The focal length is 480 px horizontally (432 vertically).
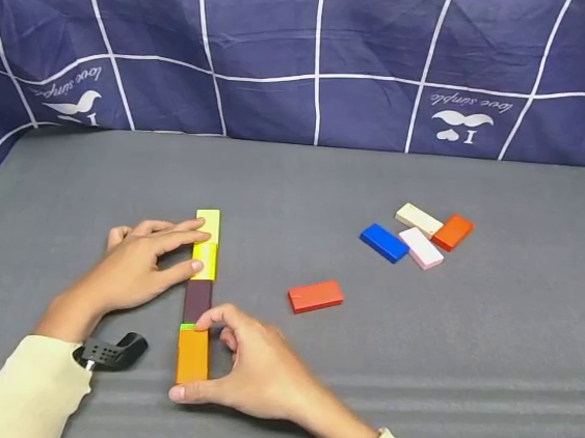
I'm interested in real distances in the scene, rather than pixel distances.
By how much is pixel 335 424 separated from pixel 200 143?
1.681ft

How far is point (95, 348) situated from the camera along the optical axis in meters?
0.477

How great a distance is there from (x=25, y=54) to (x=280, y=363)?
0.499 metres

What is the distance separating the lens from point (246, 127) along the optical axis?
0.747 m

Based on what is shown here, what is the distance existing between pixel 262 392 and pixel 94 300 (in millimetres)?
207

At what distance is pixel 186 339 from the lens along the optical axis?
49.1 centimetres

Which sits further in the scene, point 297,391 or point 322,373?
point 322,373

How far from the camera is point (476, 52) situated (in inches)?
24.22

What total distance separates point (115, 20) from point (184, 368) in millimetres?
500

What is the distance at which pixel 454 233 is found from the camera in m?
0.649

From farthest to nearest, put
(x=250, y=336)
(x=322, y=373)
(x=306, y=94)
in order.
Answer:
(x=306, y=94)
(x=322, y=373)
(x=250, y=336)

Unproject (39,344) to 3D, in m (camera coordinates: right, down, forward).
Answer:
(-0.236, 0.130, 0.452)

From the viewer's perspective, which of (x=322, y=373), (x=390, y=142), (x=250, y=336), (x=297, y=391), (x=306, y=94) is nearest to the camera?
(x=297, y=391)

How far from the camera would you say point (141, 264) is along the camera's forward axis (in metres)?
0.530

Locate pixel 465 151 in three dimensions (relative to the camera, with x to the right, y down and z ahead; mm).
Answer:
(285, -125, 783)

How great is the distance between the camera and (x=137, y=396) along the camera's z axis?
48.8 centimetres

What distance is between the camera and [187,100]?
74.1 cm

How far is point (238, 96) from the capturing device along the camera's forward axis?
69.6 centimetres

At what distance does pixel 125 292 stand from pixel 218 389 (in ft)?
0.526

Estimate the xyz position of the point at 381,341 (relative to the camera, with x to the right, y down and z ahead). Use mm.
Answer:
(99, 152, 546)

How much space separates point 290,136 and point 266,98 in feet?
0.280

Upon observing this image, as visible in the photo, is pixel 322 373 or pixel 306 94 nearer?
pixel 322 373
